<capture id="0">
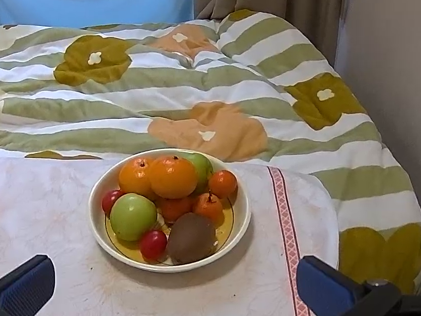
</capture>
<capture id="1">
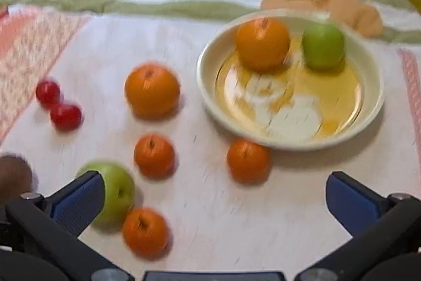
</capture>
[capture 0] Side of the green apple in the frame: left.
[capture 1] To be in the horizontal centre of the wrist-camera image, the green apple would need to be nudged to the left.
